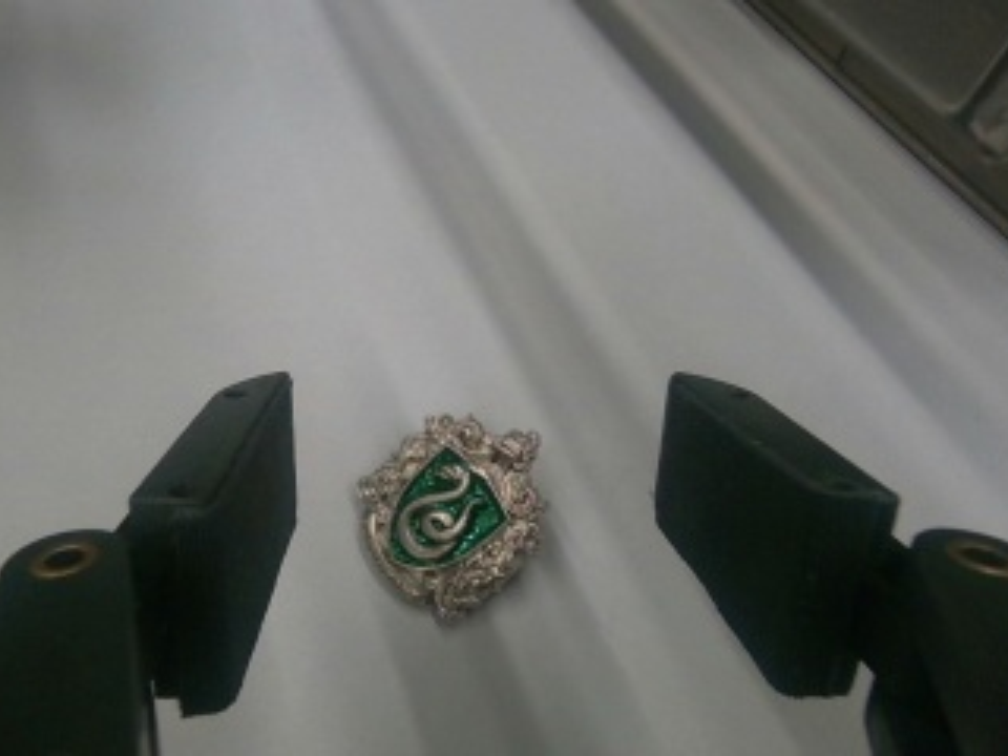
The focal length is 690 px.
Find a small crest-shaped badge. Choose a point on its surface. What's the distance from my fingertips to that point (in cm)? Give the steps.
Where the fingertips would meet: at (459, 417), depth ≈ 11.2 cm
Small crest-shaped badge: at (448, 496), depth ≈ 12.9 cm
Forward = object depth − fingertip depth = 12.9 − 11.2 = 1.7 cm
Right of the fingertips ≈ -0.1 cm
Down from the fingertips ≈ 1.6 cm
Distance = √(forward² + right² + down²) = √(1.7² + (-0.1)² + 1.6²) = 2.3 cm
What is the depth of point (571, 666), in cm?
12.5
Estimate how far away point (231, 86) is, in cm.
21.0
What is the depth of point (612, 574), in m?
0.13
